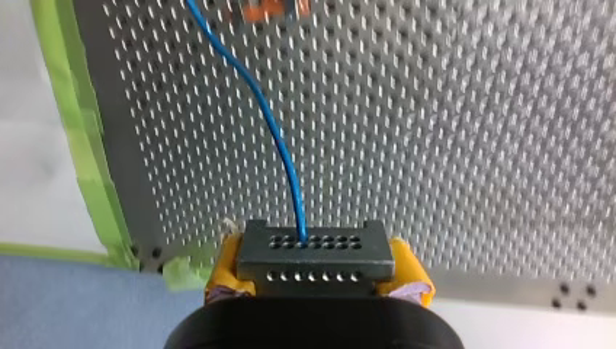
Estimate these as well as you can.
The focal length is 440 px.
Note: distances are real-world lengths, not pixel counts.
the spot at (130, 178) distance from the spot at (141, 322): 30 centimetres
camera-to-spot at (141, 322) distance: 68 centimetres
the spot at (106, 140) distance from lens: 46 centimetres
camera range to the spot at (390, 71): 38 centimetres
